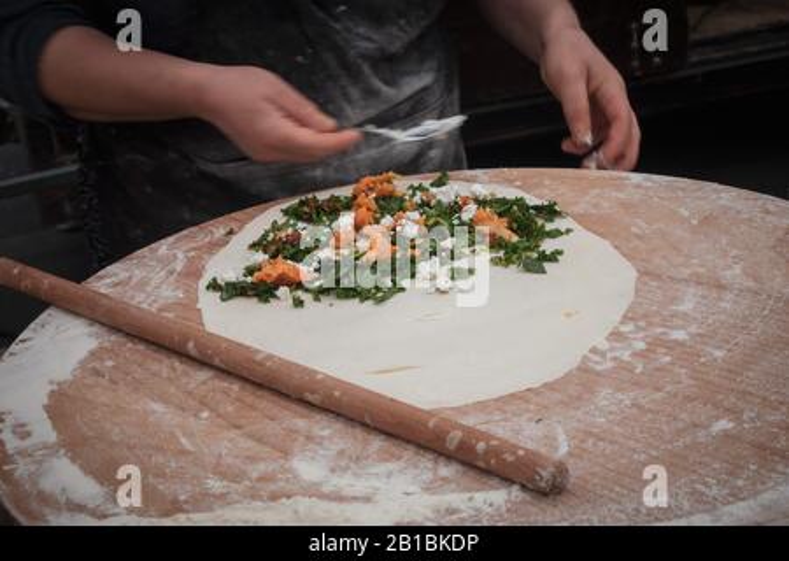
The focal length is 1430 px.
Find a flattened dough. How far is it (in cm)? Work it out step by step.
Pixel: (437, 326)
Edges: (209, 330), (626, 309)
Apparent size = √((626 - 209)² + (330 - 309)²) = 418 px
True size ≈ 41.4 cm
Depth = focal length × true size / apparent size = 1430 × 41.4 / 418 = 141.6 cm
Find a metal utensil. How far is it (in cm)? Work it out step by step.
Pixel: (418, 130)
Edges: (365, 132), (465, 121)
Apparent size = √((465 - 365)² + (132 - 121)²) = 101 px
True size ≈ 12.4 cm
Depth = focal length × true size / apparent size = 1430 × 12.4 / 101 = 175.6 cm
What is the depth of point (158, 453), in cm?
127.0
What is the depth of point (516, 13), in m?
1.84
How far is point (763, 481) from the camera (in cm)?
119.0
